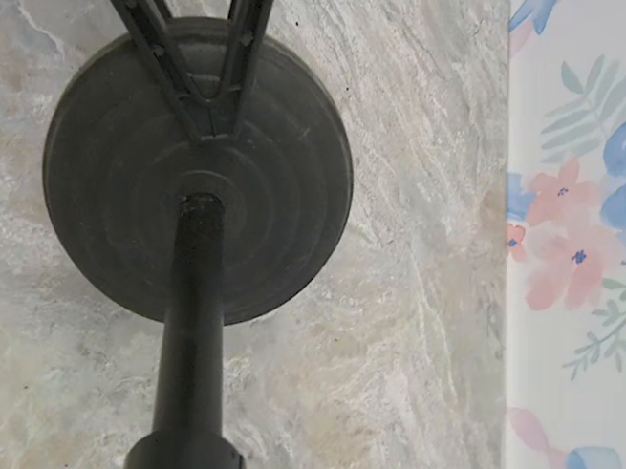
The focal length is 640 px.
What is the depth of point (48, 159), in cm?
22.0
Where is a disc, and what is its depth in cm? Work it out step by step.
Pixel: (119, 169)
Endpoints: (43, 177), (351, 183)
Apparent size = sqrt((351 - 43)^2 + (183 - 177)^2) = 308 px
Real size ≈ 10.8 cm
Depth = focal length * real size / apparent size = 640 * 10.8 / 308 = 22.4 cm
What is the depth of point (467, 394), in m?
0.577
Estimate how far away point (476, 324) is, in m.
0.598
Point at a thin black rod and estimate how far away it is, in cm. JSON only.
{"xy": [189, 389], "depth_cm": 15.4}
